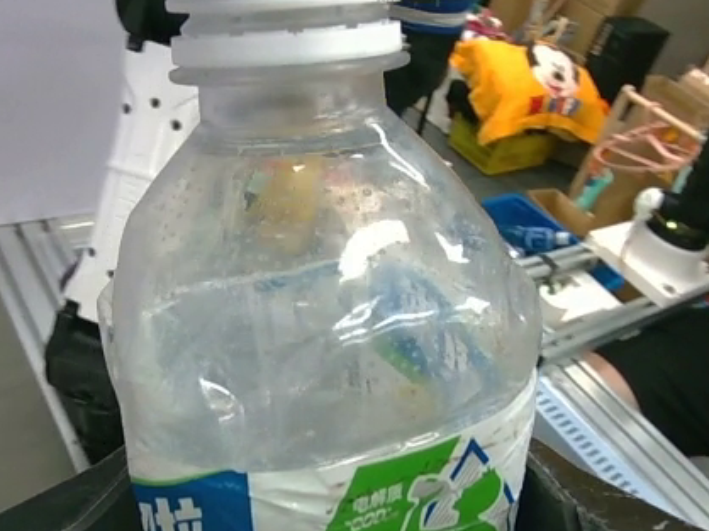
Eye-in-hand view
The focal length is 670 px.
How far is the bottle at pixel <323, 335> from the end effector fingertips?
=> The fingertips are 7.0 centimetres from the bottle at pixel <323, 335>.
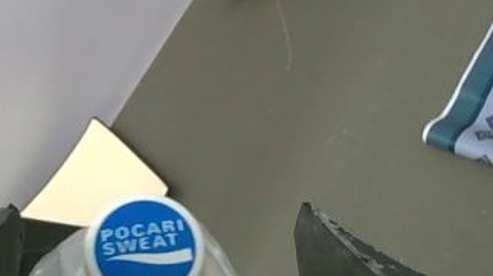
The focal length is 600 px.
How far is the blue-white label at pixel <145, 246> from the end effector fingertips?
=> The fingertips are 0.9 centimetres from the blue-white label at pixel <145, 246>.
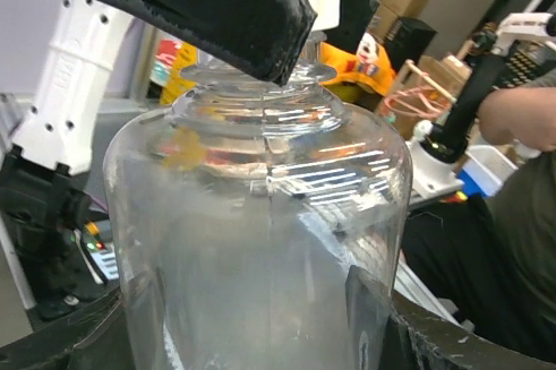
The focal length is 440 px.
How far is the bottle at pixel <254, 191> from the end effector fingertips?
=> The fingertips are 8.0 centimetres from the bottle at pixel <254, 191>.
